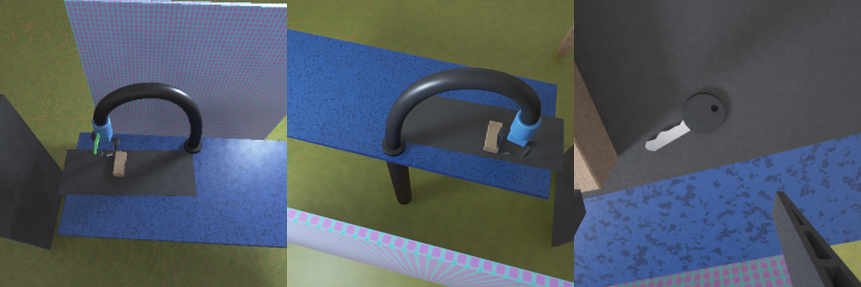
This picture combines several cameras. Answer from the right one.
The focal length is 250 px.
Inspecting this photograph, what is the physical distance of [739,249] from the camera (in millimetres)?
203

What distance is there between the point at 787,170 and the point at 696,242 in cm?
9.2

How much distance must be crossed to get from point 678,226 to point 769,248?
0.078 meters

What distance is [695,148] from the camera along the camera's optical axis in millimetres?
154

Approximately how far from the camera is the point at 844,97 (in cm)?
14.5

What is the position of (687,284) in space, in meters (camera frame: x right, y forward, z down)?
(-0.066, 0.550, 0.315)

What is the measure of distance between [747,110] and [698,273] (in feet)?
1.750

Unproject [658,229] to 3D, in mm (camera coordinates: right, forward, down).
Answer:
(-45, 186, 65)

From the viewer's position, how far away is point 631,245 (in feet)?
0.630

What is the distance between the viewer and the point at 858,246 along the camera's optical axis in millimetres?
1299

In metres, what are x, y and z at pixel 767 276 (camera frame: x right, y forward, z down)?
(0.107, 0.531, 0.286)

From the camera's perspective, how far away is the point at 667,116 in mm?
142

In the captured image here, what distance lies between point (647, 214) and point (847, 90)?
6.06 inches

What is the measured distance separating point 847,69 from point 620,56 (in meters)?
0.122

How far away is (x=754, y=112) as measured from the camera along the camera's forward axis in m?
0.145

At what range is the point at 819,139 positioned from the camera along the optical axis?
15.7 cm

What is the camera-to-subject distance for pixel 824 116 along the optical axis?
149mm
